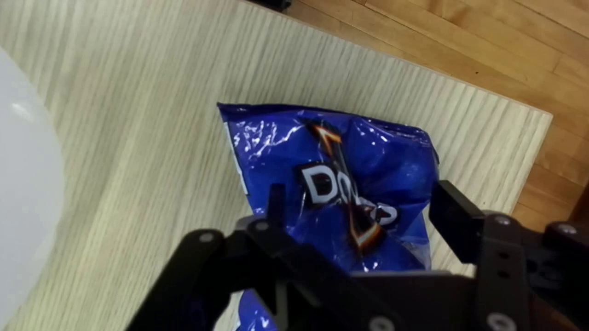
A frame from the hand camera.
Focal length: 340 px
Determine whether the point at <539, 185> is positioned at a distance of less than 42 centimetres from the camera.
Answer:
No.
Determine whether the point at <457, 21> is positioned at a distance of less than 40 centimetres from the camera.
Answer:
No.
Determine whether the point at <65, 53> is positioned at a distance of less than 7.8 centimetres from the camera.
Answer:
No.
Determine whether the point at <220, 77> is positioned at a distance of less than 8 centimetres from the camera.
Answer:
No.
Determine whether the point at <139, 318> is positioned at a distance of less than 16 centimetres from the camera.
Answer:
Yes.
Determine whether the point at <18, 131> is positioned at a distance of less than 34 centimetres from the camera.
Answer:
Yes.
